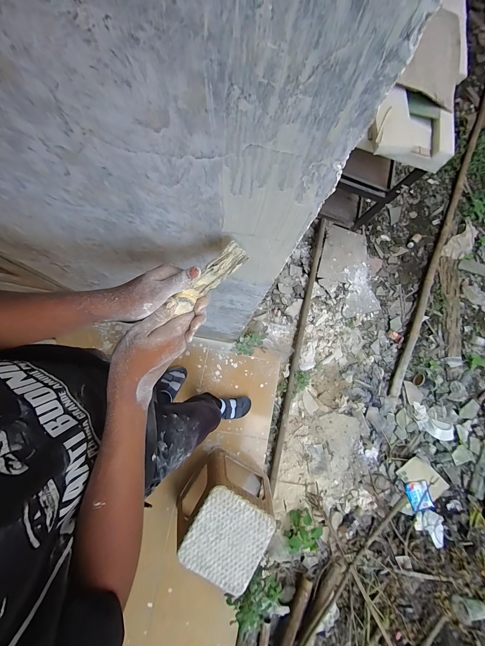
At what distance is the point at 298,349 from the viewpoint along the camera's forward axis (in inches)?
56.46

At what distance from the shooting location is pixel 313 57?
12.3 cm

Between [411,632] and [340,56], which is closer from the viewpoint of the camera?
[340,56]

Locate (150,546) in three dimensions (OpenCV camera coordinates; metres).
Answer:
(-0.415, 1.011, 1.182)

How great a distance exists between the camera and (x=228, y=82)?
0.14m

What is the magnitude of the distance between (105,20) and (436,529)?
183.7 centimetres

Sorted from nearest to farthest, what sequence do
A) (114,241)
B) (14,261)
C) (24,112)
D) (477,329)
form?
1. (24,112)
2. (114,241)
3. (14,261)
4. (477,329)

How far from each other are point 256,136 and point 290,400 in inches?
52.34

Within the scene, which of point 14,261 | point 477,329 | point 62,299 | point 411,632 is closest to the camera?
point 62,299

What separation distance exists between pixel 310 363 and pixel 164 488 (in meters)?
0.95

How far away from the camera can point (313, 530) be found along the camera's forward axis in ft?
3.96

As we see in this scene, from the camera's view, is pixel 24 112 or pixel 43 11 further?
pixel 24 112

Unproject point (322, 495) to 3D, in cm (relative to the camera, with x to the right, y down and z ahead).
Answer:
(39.5, 85.3, 127.6)

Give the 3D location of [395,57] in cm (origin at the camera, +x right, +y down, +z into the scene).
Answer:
(7.1, -12.3, 11.8)

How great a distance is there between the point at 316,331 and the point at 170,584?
4.467 feet

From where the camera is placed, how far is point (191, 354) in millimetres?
1331

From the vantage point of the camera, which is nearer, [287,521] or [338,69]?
[338,69]

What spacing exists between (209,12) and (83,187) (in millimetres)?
209

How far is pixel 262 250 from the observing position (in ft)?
1.06

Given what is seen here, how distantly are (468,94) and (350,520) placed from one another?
286.0 centimetres

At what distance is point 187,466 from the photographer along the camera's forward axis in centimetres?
124.0

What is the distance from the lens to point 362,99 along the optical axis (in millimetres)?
137

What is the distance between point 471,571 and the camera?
1.16m
